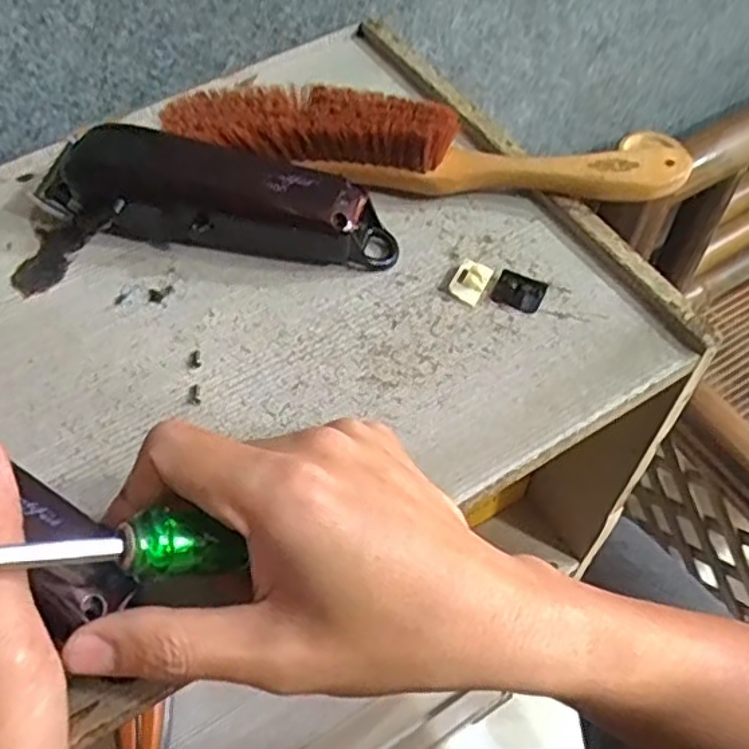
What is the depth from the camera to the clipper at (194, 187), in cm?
36.5
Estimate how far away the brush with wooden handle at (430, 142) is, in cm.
38.6
